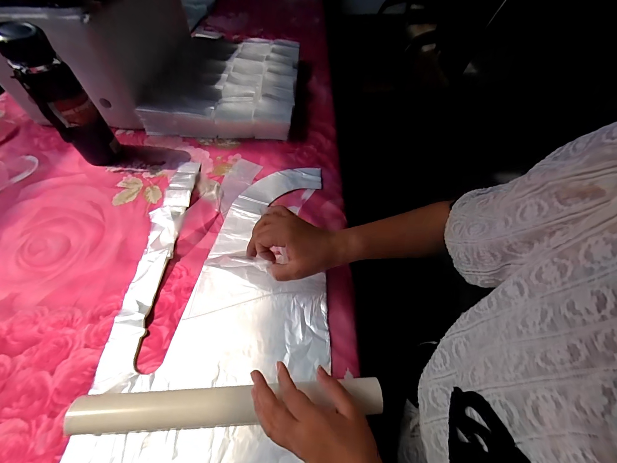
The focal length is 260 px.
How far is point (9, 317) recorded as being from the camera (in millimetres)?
380

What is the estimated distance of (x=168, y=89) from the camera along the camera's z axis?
61.2cm

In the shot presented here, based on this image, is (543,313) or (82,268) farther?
(82,268)

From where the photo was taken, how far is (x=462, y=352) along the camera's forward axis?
281 mm

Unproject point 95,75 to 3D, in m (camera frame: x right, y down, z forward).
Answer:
(-0.427, -0.313, 0.525)

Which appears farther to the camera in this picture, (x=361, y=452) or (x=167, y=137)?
(x=167, y=137)

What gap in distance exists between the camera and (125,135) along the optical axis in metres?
0.615

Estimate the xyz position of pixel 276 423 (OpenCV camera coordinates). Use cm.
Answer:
(-3.2, 19.0, 25.9)

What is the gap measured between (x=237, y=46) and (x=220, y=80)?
0.203 metres

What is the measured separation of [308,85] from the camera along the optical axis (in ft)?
2.503

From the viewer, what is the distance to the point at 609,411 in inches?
5.95

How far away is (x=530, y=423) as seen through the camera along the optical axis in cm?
18.2

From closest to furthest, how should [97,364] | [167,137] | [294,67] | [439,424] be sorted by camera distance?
[439,424], [97,364], [167,137], [294,67]

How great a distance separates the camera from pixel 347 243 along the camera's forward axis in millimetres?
337

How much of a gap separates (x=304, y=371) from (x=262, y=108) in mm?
542

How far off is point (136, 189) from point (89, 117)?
0.151 metres

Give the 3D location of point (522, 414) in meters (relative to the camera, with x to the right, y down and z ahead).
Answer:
(0.153, 0.131, 0.187)

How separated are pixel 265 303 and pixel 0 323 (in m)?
0.374

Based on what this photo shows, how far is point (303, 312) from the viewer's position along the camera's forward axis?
0.404 m

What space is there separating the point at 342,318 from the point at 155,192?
43.9 cm

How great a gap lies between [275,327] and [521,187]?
341 mm

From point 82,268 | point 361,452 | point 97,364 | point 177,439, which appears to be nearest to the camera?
point 361,452
